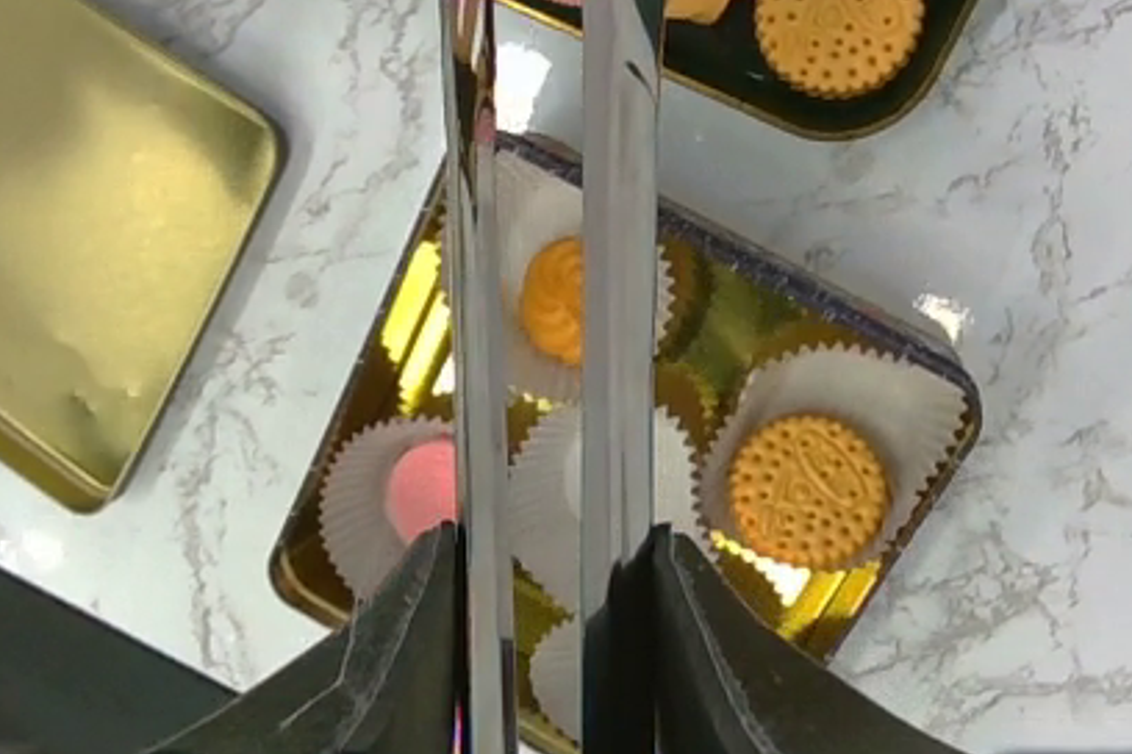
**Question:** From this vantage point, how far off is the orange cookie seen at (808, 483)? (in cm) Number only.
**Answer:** 33.4

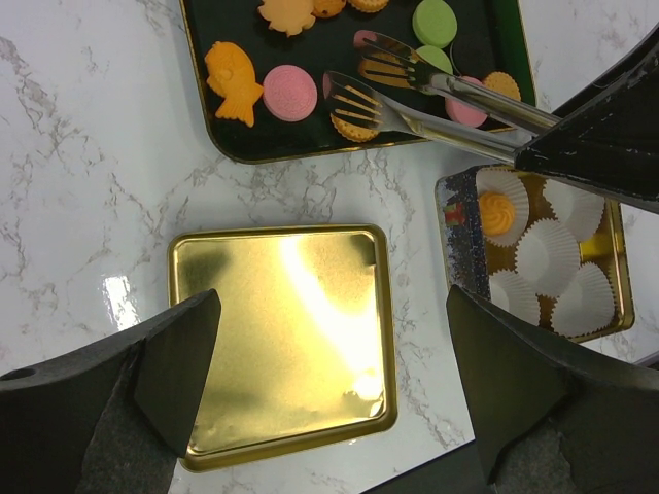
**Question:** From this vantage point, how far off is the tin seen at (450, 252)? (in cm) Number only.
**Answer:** 36.6

